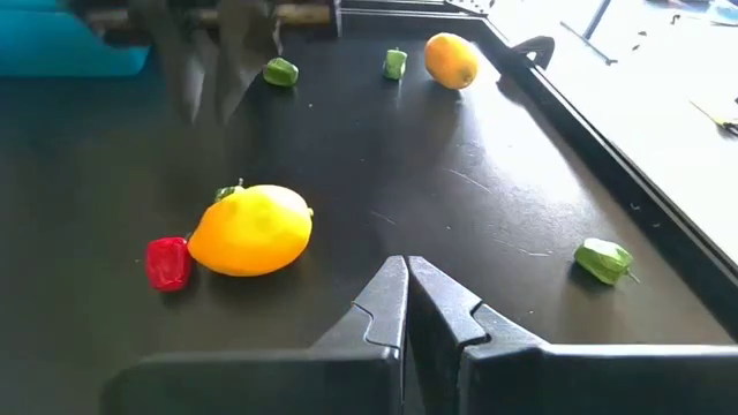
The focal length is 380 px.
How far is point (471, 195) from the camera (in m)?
0.35
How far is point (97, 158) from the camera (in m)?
0.32
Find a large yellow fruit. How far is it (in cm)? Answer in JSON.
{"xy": [249, 238], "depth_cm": 22.8}
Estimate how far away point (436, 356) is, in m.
0.07
